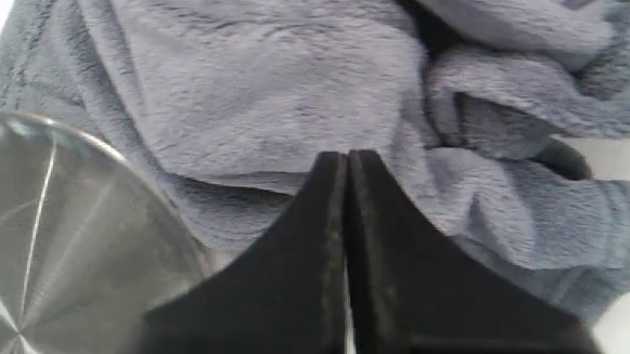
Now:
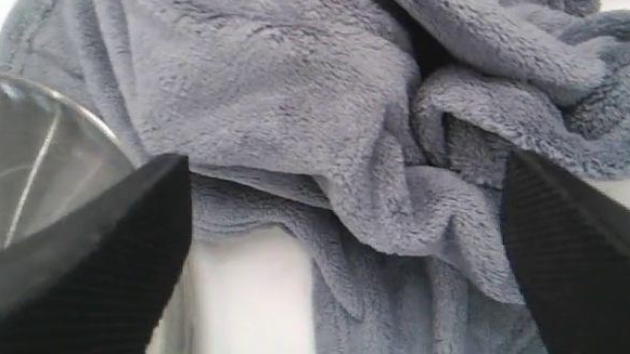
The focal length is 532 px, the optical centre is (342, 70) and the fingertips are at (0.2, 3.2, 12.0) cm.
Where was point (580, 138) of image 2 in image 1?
[595, 100]
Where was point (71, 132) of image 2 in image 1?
[77, 161]
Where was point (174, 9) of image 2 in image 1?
[179, 23]
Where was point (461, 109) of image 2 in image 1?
[476, 88]
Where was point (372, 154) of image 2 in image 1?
[393, 142]
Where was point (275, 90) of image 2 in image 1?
[291, 91]
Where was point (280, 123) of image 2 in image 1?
[298, 124]
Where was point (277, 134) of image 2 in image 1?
[296, 135]
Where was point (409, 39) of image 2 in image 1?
[415, 24]
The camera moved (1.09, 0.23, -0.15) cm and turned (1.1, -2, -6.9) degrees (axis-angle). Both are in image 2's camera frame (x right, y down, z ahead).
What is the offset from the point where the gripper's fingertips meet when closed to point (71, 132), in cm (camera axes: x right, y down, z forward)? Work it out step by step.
Same point in image 1: (77, 161)
Lens distortion: small
Without the rotation = (77, 161) rotated by (-1.1, 2, 6.9) degrees = (90, 139)
Parallax in x = 90 − 71 = 19 px
Pixels from centre = 90 − 342 = -252 px
Depth = (focal length × move right − pixels from centre × move ahead) ÷ parallax = (532 × 1.09 − (-252) × (-0.15)) ÷ 19 = (579.88 − 37.8) ÷ 19 = 542.08 ÷ 19 = 28.5 cm
Right of the camera = (x − centre x) × depth ÷ focal length = (71 − 342) × 28.5 ÷ 532 = -14.5 cm
Down from the camera = (y − centre y) × depth ÷ focal length = (132 − 70) × 28.5 ÷ 532 = 3.3 cm
Offset = (right, down, depth) − fingertips = (-14.5, 3.3, 28.5) − (0.2, 3.2, 12.0) = (-14.7, 0.1, 16.5) cm
Is that point where the fingertips would close? no
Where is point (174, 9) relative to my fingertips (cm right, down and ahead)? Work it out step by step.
Same point in image 1: (179, 23)
Lens distortion: small
Without the rotation = (179, 23) rotated by (-1.1, 2, 6.9) degrees = (205, 16)
Parallax in x = 205 − 174 = 31 px
Pixels from centre = 205 − 342 = -137 px
Depth = (focal length × move right − pixels from centre × move ahead) ÷ parallax = (532 × 1.09 − (-137) × (-0.15)) ÷ 31 = (579.88 − 20.55) ÷ 31 = 559.33 ÷ 31 = 18.0 cm
Right of the camera = (x − centre x) × depth ÷ focal length = (174 − 342) × 18.0 ÷ 532 = -5.7 cm
Down from the camera = (y − centre y) × depth ÷ focal length = (9 − 70) × 18.0 ÷ 532 = -2.1 cm
Offset = (right, down, depth) − fingertips = (-5.7, -2.1, 18.0) − (0.2, 3.2, 12.0) = (-5.9, -5.3, 6.0) cm
Is that point where the fingertips would close? no
